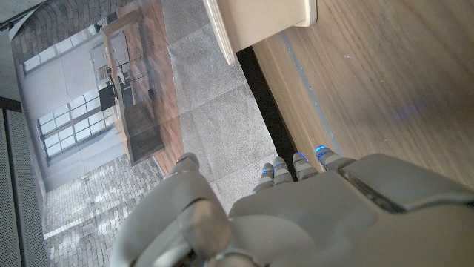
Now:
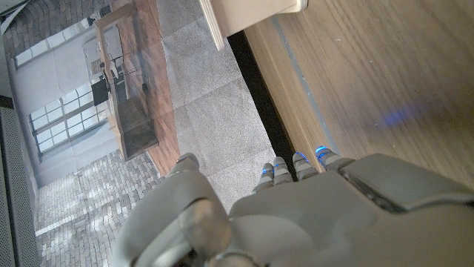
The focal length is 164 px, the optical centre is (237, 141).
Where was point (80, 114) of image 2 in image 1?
[87, 119]
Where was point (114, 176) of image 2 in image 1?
[120, 180]
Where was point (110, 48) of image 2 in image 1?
[117, 54]
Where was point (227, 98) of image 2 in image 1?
[233, 104]
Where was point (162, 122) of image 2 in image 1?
[168, 127]
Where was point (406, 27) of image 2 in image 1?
[416, 52]
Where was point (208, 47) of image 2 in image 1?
[213, 54]
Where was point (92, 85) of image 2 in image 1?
[99, 91]
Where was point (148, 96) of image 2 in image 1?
[154, 102]
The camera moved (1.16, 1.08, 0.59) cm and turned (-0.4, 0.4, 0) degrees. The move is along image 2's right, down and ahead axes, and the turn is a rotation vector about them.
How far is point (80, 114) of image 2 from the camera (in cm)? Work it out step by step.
Match in image 1: (87, 119)
Lens distortion: small
Corrected for the turn = (87, 119) rotated by (0.4, -0.4, 0) degrees = (85, 118)
Disparity in x = 85 - 80 = 5 px, too small to triangulate
Depth by eye: about 56.0 cm
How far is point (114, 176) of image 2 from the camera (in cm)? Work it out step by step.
Match in image 1: (120, 180)
Lens distortion: small
Corrected for the turn = (120, 180) rotated by (0.4, -0.4, 0) degrees = (118, 179)
Disparity in x = 118 - 114 = 4 px, too small to triangulate
Depth by eye: about 51.4 cm
